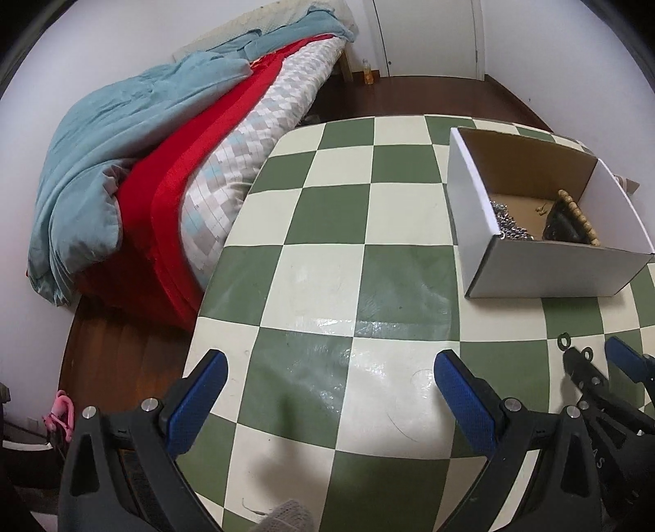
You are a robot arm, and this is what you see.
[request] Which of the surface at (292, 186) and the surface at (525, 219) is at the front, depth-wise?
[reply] surface at (525, 219)
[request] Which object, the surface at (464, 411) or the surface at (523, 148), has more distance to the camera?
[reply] surface at (523, 148)
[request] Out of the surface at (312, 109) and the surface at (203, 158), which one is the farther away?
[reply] surface at (312, 109)
